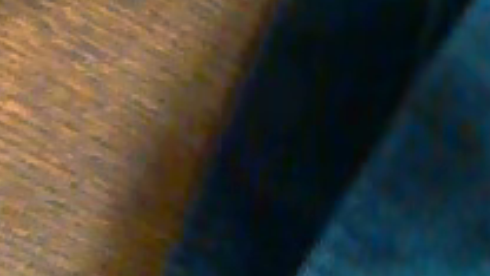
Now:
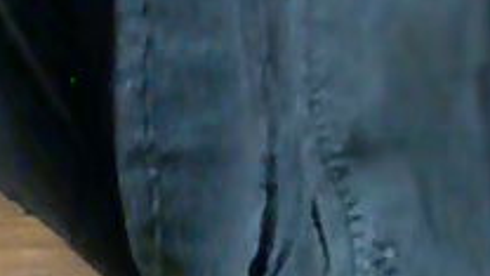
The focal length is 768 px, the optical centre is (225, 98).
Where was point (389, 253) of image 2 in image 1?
out of view
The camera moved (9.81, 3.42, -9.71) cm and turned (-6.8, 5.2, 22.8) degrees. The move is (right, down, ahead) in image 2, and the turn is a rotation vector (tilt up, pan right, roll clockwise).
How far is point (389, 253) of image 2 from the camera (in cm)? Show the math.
In image 1: out of view, so can't triangulate
Depth ≈ 29.0 cm
